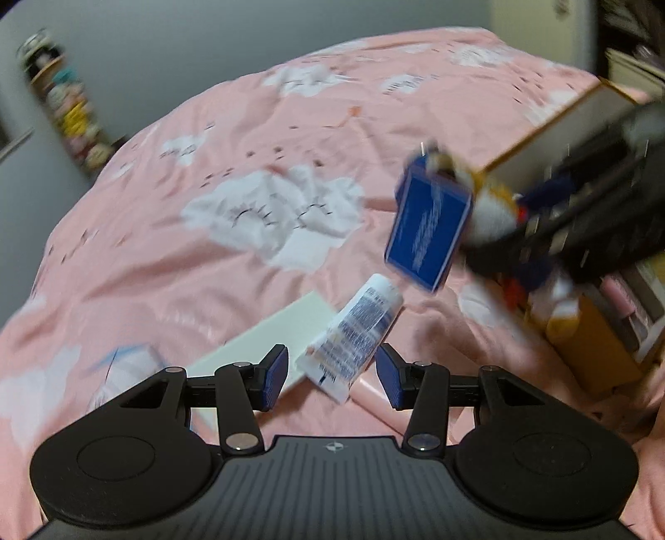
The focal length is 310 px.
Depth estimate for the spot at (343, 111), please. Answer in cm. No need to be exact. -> It's about 53 cm away.
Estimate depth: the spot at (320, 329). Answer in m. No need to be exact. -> Depth: 0.27 m.
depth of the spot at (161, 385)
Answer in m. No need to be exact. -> 0.08 m, roughly.
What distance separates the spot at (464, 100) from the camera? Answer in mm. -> It's about 408 mm away.
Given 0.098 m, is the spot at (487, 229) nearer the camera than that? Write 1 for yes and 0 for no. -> 0
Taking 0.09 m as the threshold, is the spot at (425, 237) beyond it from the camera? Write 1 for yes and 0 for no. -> 1
